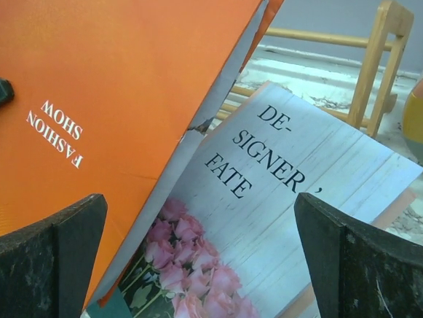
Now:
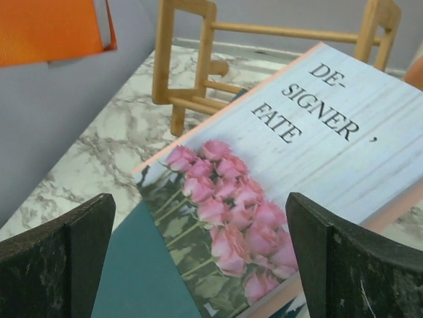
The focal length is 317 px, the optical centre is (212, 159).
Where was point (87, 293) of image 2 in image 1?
on the gripper
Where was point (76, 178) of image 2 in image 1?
hidden
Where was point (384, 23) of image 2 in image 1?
[394, 30]
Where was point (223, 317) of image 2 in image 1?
out of view
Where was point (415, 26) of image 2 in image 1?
out of view
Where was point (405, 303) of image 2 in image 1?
on the gripper
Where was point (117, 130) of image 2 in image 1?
hidden
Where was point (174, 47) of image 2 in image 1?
hidden
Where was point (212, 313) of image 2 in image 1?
out of view
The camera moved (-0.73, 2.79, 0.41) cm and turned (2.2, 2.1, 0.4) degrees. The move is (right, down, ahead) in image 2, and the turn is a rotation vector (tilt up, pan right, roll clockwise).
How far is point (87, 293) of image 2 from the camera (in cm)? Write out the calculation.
In image 1: it moves with the camera, so can't triangulate
Depth: about 11.6 cm
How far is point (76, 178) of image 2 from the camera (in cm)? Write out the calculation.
In image 1: hidden, so can't triangulate
Depth: about 72.6 cm
